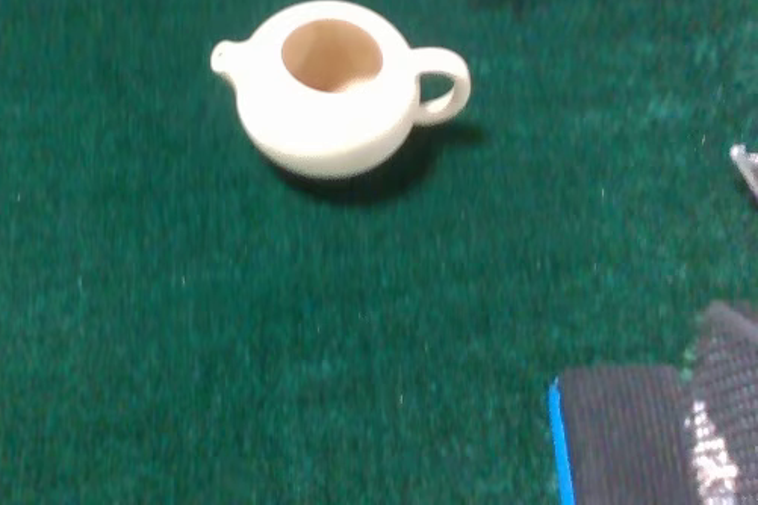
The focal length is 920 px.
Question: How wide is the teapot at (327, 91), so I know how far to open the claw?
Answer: Approximately 0.083 metres.

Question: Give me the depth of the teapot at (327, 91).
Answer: Approximately 0.442 metres.

